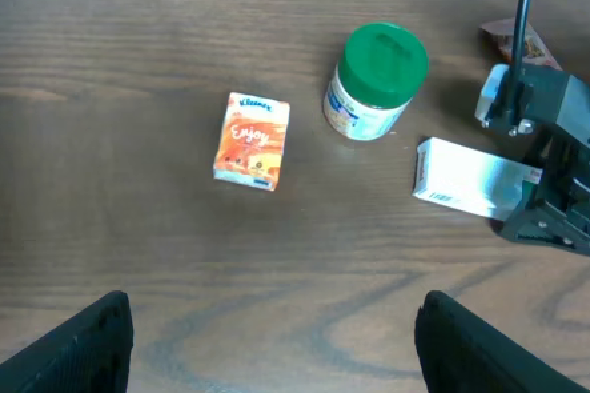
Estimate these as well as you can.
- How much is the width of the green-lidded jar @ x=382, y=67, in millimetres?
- around 59 millimetres
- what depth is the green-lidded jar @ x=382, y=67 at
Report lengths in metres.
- around 0.325 metres
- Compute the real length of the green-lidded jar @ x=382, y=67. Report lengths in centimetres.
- around 9.8 centimetres
